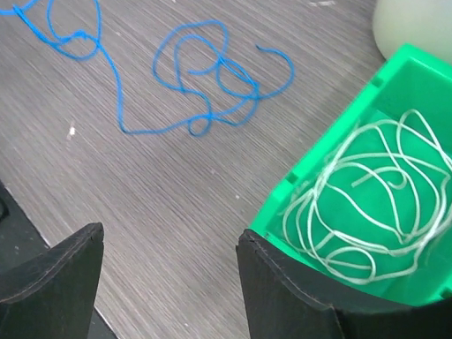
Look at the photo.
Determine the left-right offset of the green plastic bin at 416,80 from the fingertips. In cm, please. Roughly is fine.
Right 17 centimeters
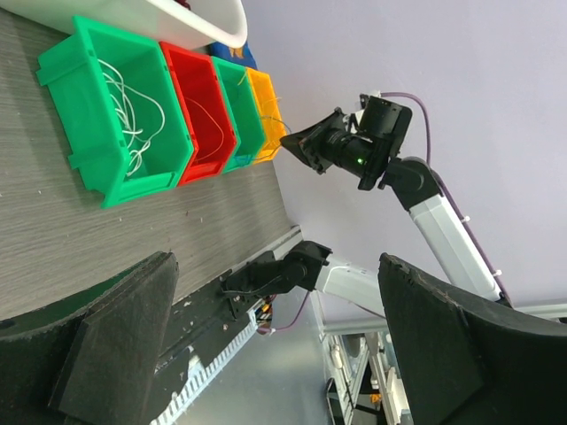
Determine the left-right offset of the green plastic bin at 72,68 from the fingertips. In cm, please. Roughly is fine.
Left 20 centimeters
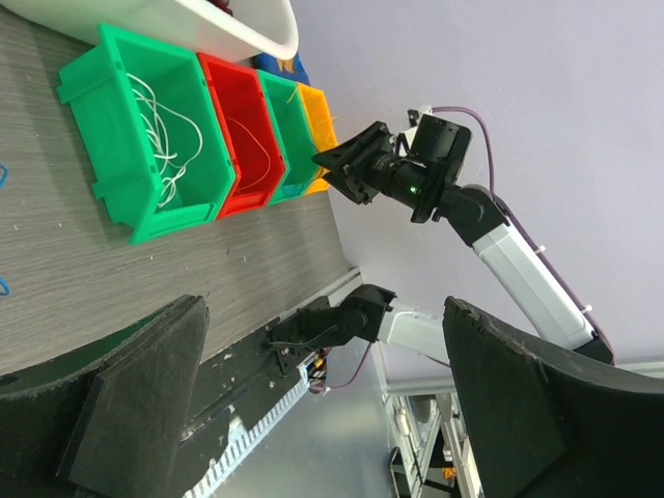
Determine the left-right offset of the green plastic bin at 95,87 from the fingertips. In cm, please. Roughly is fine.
Left 20 centimeters
